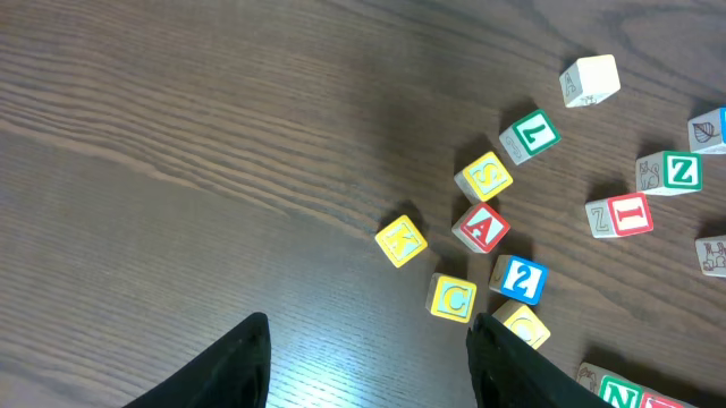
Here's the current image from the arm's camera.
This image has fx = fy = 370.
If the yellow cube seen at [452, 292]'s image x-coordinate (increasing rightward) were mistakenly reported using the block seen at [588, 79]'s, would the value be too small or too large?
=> Too large
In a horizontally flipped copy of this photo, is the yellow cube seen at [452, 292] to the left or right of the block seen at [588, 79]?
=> Right
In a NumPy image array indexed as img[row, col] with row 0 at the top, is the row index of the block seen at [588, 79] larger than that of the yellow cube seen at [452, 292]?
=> No
